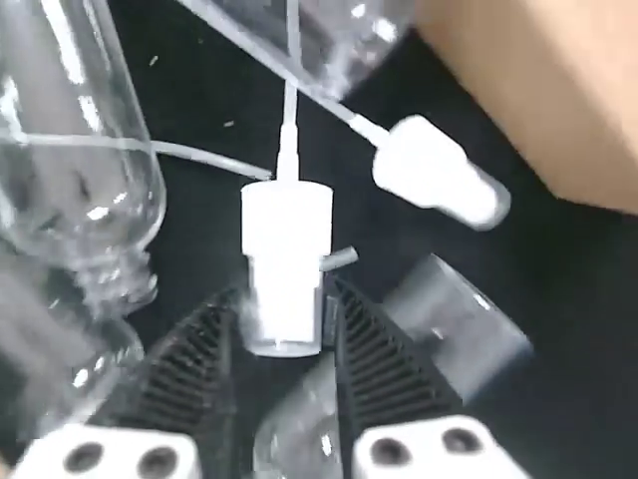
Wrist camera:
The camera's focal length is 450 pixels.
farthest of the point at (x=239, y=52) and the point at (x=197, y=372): point at (x=239, y=52)
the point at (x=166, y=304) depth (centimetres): 15.7
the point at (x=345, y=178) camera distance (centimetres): 15.3
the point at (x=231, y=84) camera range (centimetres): 14.6
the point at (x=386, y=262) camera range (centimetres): 15.9
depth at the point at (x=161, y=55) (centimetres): 14.2
